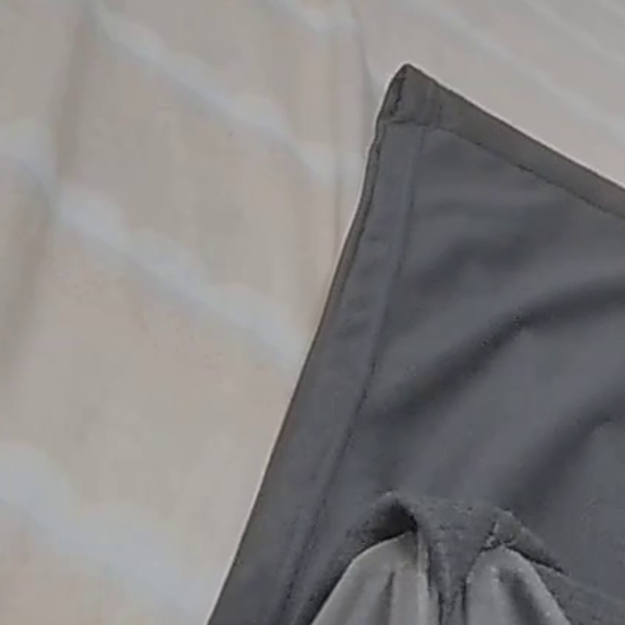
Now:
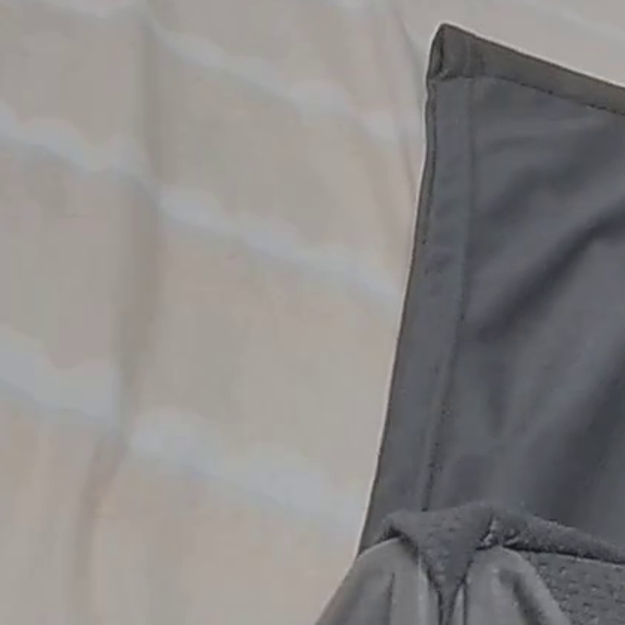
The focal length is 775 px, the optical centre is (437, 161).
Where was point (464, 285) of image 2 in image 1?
[373, 358]
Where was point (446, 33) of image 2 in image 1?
[408, 74]
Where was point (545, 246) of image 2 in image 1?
[468, 328]
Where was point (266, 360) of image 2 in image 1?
[137, 405]
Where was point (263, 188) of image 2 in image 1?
[175, 209]
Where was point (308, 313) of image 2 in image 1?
[194, 360]
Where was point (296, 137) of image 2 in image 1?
[223, 158]
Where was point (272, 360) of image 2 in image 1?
[144, 407]
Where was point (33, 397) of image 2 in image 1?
out of view
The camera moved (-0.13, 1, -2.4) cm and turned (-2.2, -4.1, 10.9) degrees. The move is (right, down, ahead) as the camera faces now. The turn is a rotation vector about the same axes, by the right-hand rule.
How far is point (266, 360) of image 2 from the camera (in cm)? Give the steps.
Same point in image 1: (137, 405)
Lens distortion: too large to triangulate
Depth: about 21.5 cm
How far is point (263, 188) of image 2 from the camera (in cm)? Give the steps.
Same point in image 1: (175, 209)
Lens distortion: too large to triangulate
Depth: about 26.1 cm
